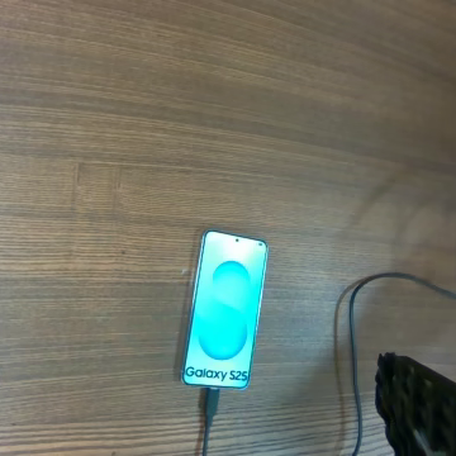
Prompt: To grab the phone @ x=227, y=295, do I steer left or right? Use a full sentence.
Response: The side of the gripper that the phone @ x=227, y=295 is on is the right.

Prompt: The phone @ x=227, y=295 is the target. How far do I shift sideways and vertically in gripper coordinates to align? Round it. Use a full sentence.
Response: The in-plane displacement from the gripper axis to the phone @ x=227, y=295 amounts to 3 centimetres to the right and 16 centimetres down.

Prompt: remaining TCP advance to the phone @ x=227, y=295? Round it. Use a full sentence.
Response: Depth-wise, along the approach, the phone @ x=227, y=295 lies in front of the fingers by 26 centimetres.

